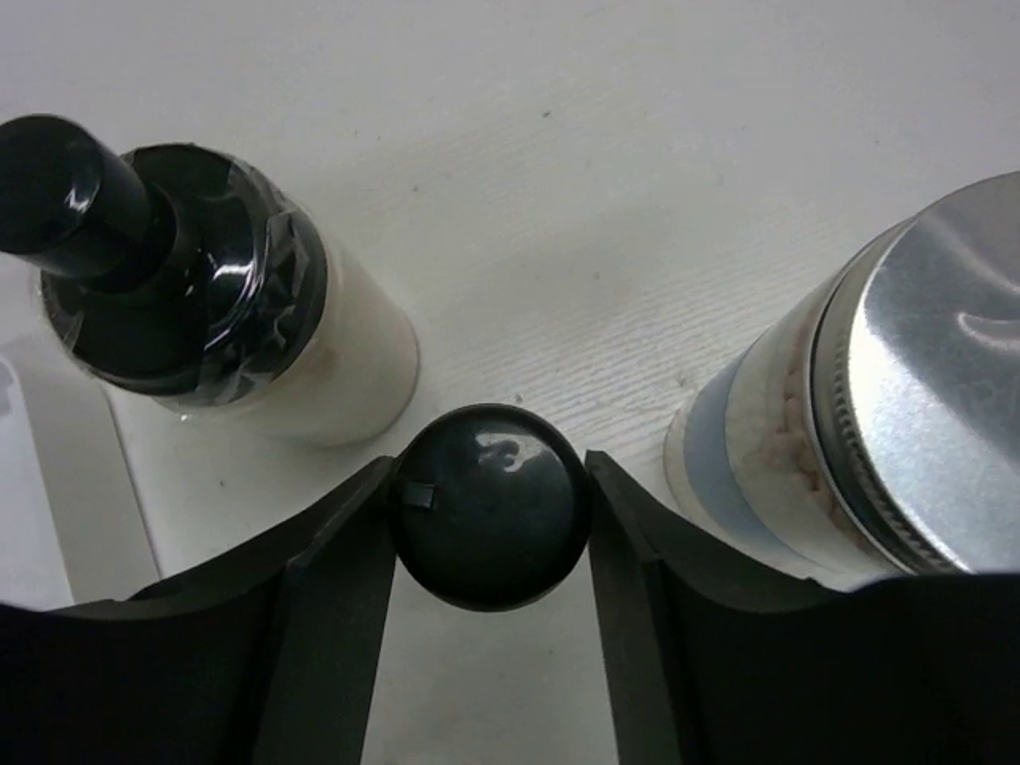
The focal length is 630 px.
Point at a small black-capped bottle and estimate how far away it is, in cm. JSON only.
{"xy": [491, 507], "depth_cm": 12.3}
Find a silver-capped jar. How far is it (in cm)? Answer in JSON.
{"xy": [893, 415], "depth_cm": 7.7}
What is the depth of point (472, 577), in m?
0.122
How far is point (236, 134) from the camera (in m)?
0.265
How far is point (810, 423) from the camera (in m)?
0.088
